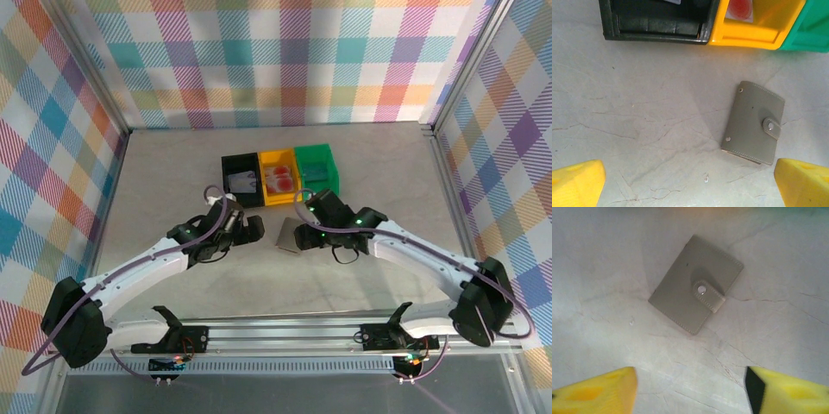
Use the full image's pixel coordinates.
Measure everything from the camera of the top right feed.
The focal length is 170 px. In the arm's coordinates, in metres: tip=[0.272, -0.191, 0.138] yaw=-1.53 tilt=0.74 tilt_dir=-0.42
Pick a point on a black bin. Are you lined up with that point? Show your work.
Black bin: at (656, 24)
Spot straight below the gripper: (651, 151)
Gap right in the image ~ -0.007 m, ignoring height (the point only appears right of the landing spot because of the viewpoint)
Gap up in the image ~ 0.137 m
Image right, in the arm's axes = (cos(yaw), sin(yaw)) = (cos(-1.53), sin(-1.53)) = (0.041, -0.999)
Image up, in the arm's axes = (-sin(yaw), cos(yaw)) = (0.999, 0.041)
Move = gap right * image right + gap up * image up = -0.007 * (0.041, -0.999) + 0.137 * (0.999, 0.041) = (0.137, 0.013) m
Goal = tip + move = (0.272, -0.191) + (0.137, 0.013) = (0.409, -0.178) m
Length of the move = sqrt(0.137**2 + 0.013**2) = 0.138 m
Lined up (within 0.02 m)? 0.138 >= 0.02, so no
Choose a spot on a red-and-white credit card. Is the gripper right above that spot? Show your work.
Red-and-white credit card: at (740, 8)
Spot straight below the gripper: (651, 151)
Gap right in the image ~ 0.133 m
Gap up in the image ~ 0.220 m
Image right, in the arm's axes = (cos(yaw), sin(yaw)) = (cos(-1.53), sin(-1.53)) = (0.041, -0.999)
Image up, in the arm's axes = (-sin(yaw), cos(yaw)) = (0.999, 0.041)
Move = gap right * image right + gap up * image up = 0.133 * (0.041, -0.999) + 0.220 * (0.999, 0.041) = (0.225, -0.124) m
Goal = tip + move = (0.272, -0.191) + (0.225, -0.124) = (0.497, -0.315) m
Length of the move = sqrt(0.225**2 + (-0.124)**2) = 0.257 m
Lined up (within 0.02 m)? 0.257 >= 0.02, so no
